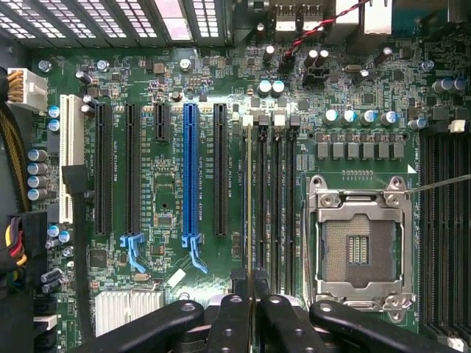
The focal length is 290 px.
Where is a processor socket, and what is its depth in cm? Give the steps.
Location: (360, 228)
Endpoints: (314, 249), (411, 249)
Span in pixels = 411 - 314 = 97 px
True span: about 6.9 cm
Distance = focal length * true span / span in pixels = 290 * 6.9 / 97 = 20.6 cm
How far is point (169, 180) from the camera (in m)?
0.20
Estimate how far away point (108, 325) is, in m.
0.19
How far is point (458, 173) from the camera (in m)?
0.20
